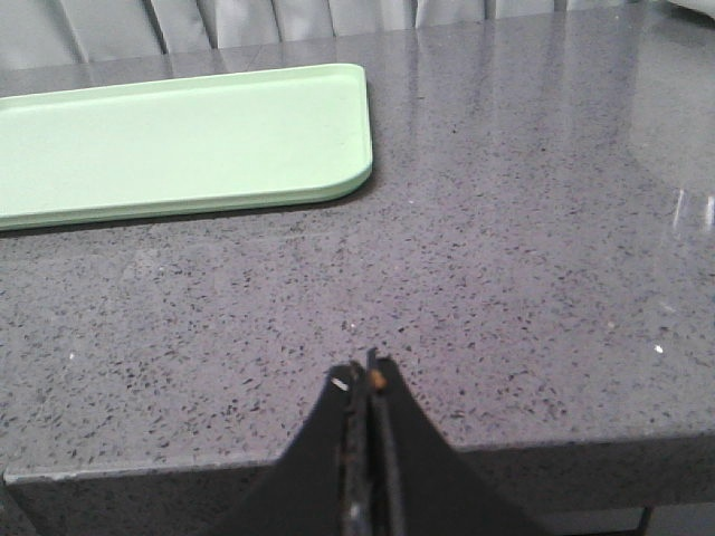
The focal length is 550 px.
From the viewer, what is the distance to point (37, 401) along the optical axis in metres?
0.205

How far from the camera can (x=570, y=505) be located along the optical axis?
0.177 metres

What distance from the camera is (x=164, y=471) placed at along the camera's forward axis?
6.85 inches

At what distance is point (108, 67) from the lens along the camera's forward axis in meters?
0.679

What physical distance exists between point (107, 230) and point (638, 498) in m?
0.283

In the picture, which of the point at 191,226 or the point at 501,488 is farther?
the point at 191,226

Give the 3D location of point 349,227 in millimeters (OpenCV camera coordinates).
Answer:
(-3, -15, 289)

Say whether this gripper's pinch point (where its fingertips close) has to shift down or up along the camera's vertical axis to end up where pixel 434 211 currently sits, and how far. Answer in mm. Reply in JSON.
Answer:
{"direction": "up", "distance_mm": 55}

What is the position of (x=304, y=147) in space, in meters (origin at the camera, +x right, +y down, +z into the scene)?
(-0.034, -0.075, 0.383)

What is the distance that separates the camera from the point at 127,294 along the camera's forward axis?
0.845 ft

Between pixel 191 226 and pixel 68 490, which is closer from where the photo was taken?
pixel 68 490

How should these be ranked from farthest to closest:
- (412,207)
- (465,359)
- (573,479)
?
(412,207), (465,359), (573,479)

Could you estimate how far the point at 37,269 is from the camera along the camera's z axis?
285mm

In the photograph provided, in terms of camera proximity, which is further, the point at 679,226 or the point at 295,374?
the point at 679,226

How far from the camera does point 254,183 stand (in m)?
0.341

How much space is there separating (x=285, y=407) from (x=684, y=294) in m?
0.160

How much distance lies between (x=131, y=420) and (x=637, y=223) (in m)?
0.235

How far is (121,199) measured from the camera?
0.342 metres

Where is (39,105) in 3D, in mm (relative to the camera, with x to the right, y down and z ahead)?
(-303, -144, 535)

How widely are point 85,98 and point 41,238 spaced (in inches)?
10.75

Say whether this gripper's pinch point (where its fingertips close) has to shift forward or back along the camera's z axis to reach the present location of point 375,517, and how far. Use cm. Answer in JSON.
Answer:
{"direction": "back", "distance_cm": 1.7}

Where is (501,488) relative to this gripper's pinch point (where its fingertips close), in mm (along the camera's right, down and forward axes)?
(43, 42, 58)

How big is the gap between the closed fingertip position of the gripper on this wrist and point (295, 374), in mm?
90

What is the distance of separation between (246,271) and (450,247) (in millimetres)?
99

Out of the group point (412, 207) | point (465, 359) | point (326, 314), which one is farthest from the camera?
point (412, 207)

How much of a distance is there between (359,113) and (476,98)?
0.095 metres

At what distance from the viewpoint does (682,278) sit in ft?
0.742
